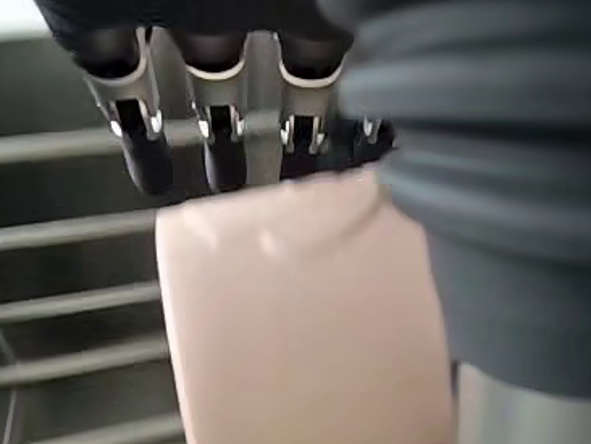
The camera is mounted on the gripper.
Relative to the camera, pixel (380, 343) sits at a depth of 8.5 centimetres.
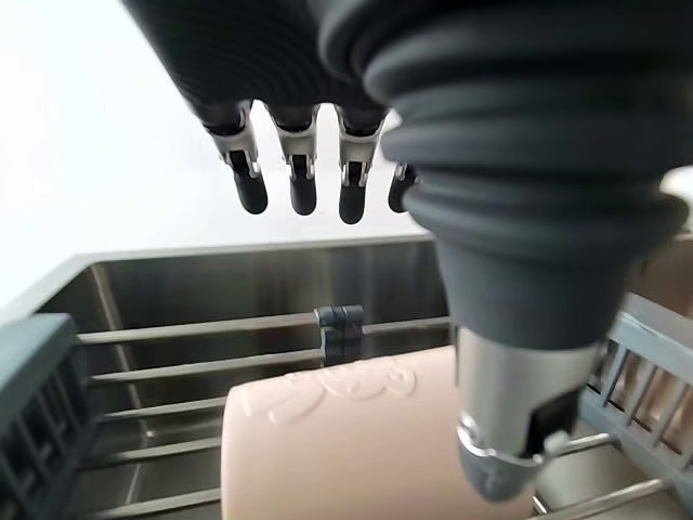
Relative to the camera, pixel (297, 459) sits at a depth of 12.2 centimetres.
